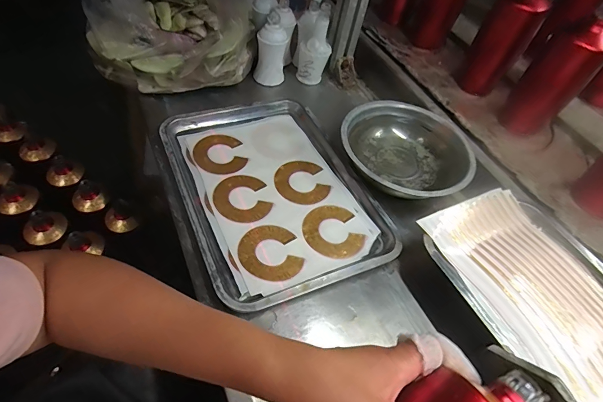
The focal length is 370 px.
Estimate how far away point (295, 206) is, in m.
0.523
